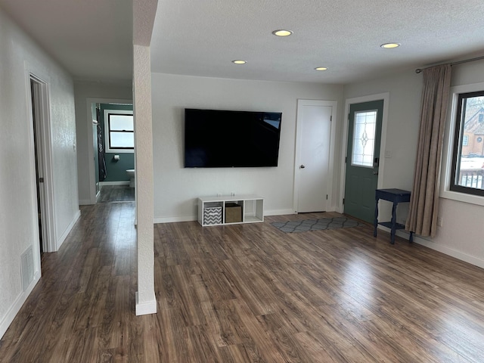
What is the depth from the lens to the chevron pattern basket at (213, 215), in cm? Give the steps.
Edge pixels: (203, 215), (222, 215)
True size across the line of sight ≈ 31.0 cm
Size in pixels = 222 − 203 = 19 px
Focal length ≈ 330 px
Depth = focal length × true size / size in pixels = 330 × 31.0 / 19 = 538.4 cm
